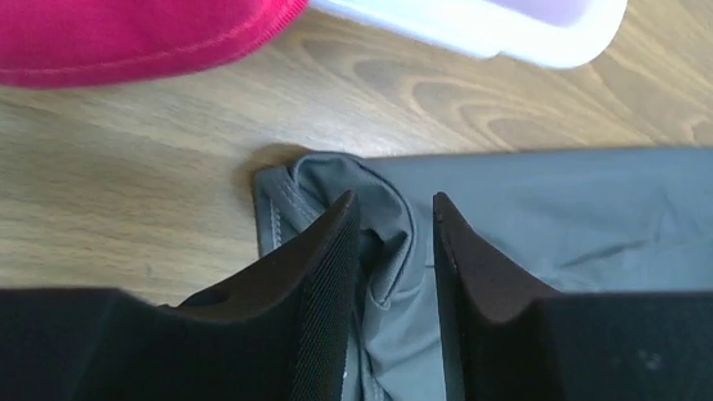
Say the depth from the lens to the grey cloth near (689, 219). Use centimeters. 43.3
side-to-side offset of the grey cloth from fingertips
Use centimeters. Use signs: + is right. +24.5
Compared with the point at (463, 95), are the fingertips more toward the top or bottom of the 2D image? bottom
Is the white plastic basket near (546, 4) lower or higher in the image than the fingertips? higher
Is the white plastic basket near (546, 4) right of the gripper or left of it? right
